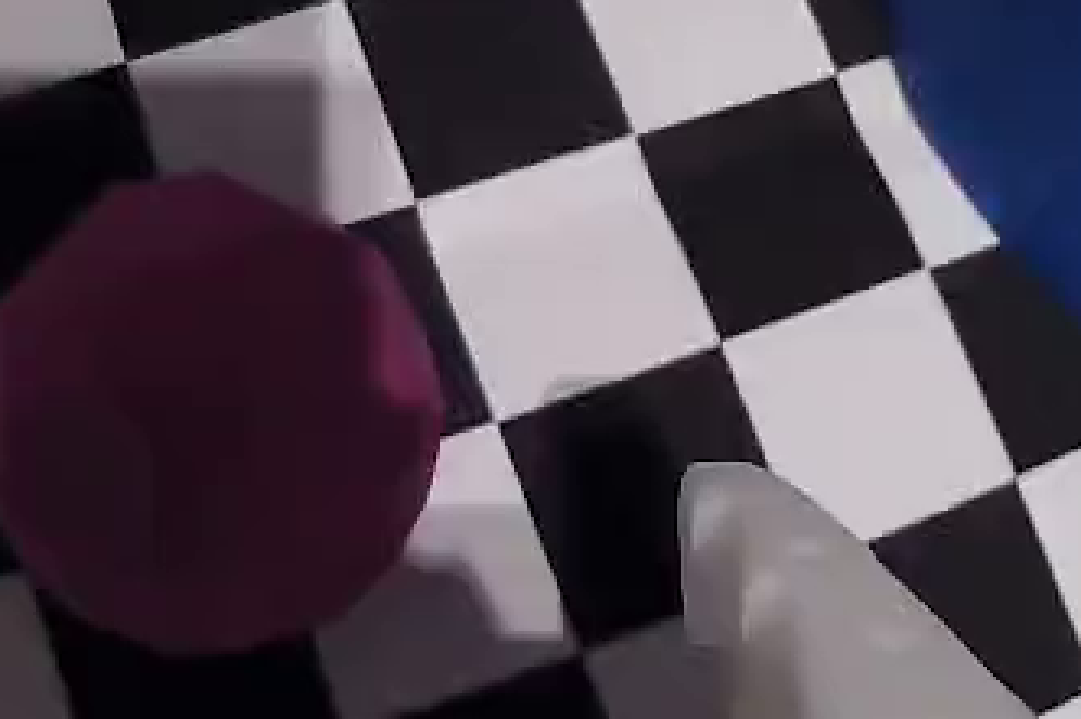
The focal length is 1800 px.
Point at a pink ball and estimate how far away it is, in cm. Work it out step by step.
Pixel: (210, 401)
Edge pixels: (99, 626), (304, 215)
Apparent size = √((304 - 99)² + (626 - 215)²) = 459 px
Real size ≈ 3.2 cm
Depth = focal length × real size / apparent size = 1800 × 3.2 / 459 = 12.5 cm
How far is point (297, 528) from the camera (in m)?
0.117
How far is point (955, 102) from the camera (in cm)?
15.2
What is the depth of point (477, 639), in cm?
13.9
